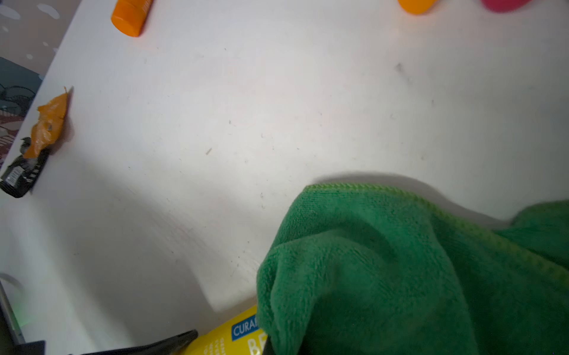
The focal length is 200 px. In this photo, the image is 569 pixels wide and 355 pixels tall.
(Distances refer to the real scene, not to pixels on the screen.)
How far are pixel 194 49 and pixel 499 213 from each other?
0.869 feet

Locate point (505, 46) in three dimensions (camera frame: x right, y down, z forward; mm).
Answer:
(123, -68, 110)

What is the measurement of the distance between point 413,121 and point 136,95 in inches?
10.97

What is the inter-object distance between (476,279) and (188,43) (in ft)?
0.927

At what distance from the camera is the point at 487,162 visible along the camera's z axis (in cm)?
10.4

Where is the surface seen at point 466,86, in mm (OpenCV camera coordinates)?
(104, -48, 114)

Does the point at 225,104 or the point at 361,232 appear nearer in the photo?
the point at 361,232

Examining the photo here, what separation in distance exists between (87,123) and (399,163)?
36.5cm

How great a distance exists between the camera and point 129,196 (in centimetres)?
20.2

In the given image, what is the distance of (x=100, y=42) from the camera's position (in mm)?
289

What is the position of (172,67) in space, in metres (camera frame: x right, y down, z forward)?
(-0.120, -0.108, 0.212)

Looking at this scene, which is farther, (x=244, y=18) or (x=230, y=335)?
(x=244, y=18)

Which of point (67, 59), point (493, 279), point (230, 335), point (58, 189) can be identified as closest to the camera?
point (493, 279)

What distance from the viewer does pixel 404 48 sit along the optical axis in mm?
129

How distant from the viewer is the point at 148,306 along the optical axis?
6.66 inches

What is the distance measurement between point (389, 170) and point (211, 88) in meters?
0.164

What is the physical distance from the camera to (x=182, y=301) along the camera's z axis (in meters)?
0.157

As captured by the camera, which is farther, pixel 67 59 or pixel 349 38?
pixel 67 59

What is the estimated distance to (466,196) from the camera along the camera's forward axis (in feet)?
0.345

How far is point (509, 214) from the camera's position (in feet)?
0.322

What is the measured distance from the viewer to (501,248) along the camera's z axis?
0.087 metres

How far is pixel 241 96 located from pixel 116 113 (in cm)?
17.9

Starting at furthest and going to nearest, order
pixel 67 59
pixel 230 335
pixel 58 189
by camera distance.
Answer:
pixel 67 59
pixel 58 189
pixel 230 335
